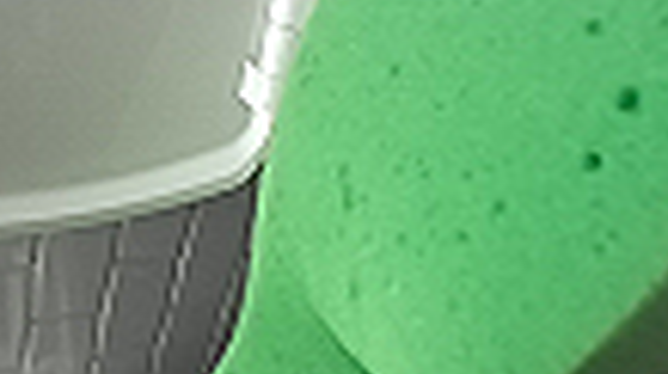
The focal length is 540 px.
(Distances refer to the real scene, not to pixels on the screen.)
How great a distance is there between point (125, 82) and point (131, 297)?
0.497 metres

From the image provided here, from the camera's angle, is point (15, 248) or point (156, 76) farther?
point (15, 248)

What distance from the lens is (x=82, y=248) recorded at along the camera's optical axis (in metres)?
0.608

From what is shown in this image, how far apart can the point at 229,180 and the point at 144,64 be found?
0.065 metres

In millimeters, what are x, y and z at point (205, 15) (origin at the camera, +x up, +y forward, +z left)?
(77, 243, 58)

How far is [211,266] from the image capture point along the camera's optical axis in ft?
2.351

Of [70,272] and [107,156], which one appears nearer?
[107,156]

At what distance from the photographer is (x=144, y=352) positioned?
2.425 feet

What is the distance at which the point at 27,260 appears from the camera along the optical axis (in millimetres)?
583

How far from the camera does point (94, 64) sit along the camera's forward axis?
0.243 metres

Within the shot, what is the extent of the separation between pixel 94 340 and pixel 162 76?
21.69 inches

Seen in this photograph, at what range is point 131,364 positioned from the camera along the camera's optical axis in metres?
0.742

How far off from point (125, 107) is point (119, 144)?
17 mm

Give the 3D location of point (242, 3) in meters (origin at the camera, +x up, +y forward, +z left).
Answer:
(0.083, 0.242, 0.041)

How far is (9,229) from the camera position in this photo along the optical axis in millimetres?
236

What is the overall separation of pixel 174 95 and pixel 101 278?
465mm

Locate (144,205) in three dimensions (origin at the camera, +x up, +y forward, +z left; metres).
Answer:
(-0.008, 0.249, 0.087)

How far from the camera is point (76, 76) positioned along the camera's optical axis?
24.2 centimetres

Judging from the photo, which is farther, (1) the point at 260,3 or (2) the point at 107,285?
(2) the point at 107,285

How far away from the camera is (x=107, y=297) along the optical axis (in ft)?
2.170

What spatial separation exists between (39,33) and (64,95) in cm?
2.7
